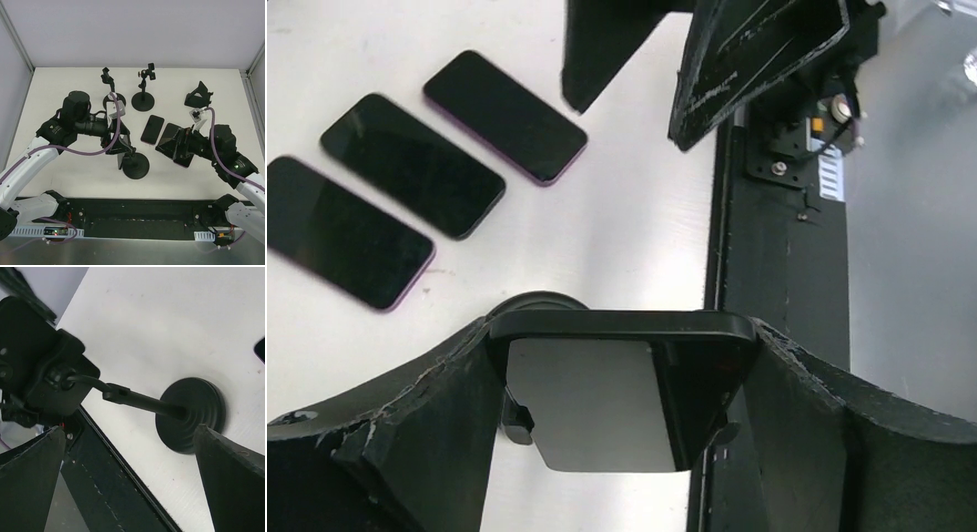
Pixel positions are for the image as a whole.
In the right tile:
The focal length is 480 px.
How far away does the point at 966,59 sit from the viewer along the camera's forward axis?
2.014 feet

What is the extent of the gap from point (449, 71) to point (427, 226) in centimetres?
15.1

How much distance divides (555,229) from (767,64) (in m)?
0.265

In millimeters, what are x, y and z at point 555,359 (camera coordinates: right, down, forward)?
(-17, 24, 125)

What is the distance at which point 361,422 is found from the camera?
0.071 meters

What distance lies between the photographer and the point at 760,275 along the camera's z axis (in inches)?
17.86

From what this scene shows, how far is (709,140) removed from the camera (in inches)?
19.34

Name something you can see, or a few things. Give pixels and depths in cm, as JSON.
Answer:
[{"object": "phone", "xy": [531, 144], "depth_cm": 43.8}]

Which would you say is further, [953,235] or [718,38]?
[953,235]

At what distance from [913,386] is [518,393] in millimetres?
446

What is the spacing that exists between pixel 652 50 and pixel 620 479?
1.381 feet

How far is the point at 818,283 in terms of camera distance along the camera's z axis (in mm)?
463

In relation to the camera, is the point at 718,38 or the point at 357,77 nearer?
the point at 718,38

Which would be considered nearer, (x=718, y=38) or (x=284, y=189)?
(x=718, y=38)

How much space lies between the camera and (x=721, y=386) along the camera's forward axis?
135mm

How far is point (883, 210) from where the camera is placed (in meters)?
0.511

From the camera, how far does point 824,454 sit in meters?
0.083

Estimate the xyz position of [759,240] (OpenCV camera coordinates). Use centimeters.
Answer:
(13.4, -2.4, 46.6)
